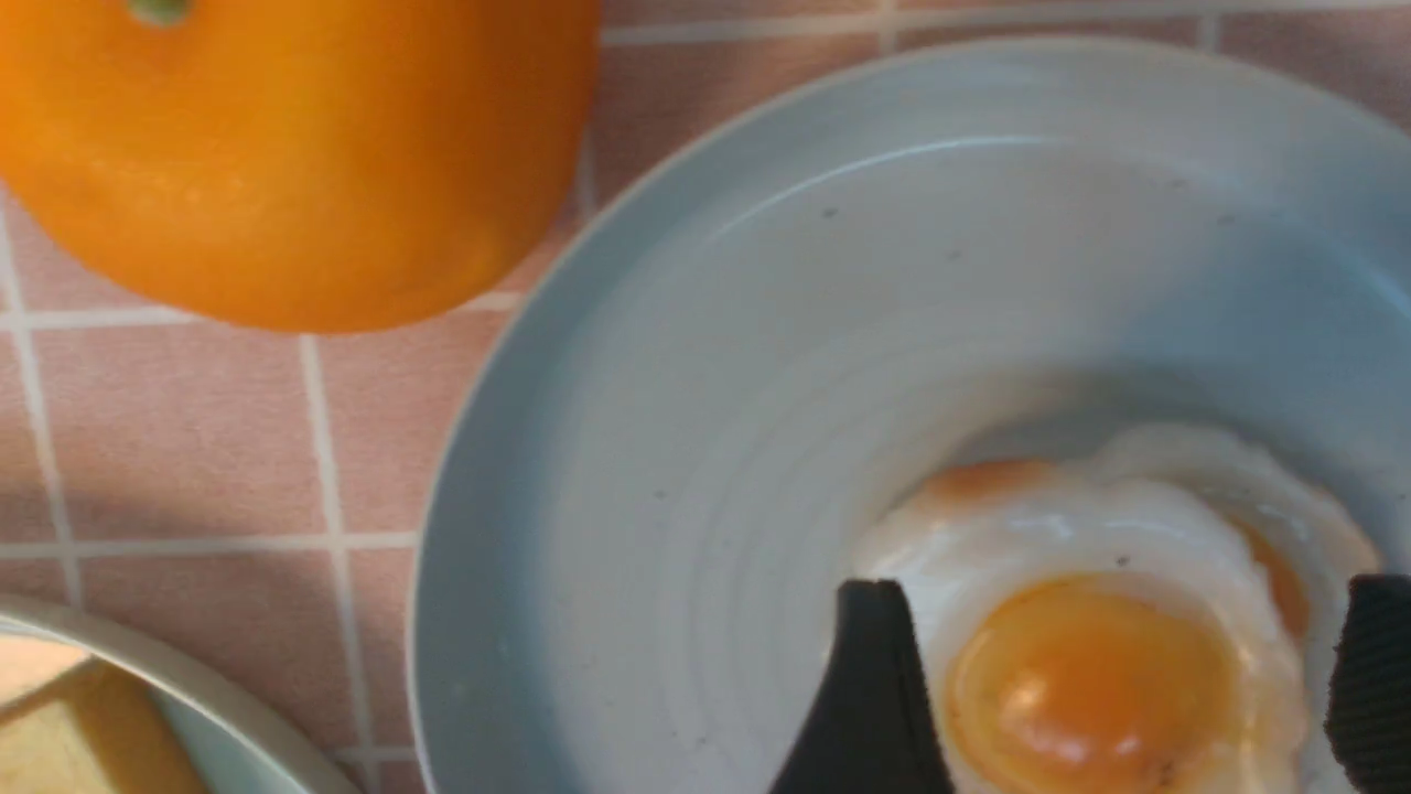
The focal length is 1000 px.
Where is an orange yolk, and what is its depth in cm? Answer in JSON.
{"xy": [1089, 682], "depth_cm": 15.0}
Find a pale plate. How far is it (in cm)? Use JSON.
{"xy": [1026, 244], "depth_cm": 15.4}
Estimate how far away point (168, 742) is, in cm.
17.7
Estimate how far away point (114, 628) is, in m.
0.17
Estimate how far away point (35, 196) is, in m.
0.11
